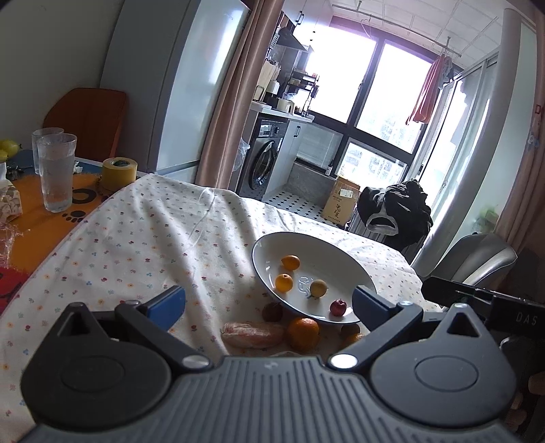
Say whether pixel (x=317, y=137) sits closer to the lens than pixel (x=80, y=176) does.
No
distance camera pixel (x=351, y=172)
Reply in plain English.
About 2.75 m from the camera.
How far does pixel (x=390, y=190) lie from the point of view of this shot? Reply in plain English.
1.27 m.
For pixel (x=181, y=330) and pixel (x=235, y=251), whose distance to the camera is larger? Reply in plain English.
Pixel (x=235, y=251) sits farther back.
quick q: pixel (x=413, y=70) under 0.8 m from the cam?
No
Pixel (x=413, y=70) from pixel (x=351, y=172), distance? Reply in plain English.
roughly 1.42 m
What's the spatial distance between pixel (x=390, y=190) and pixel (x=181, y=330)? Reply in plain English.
I'd say 1.31 m.
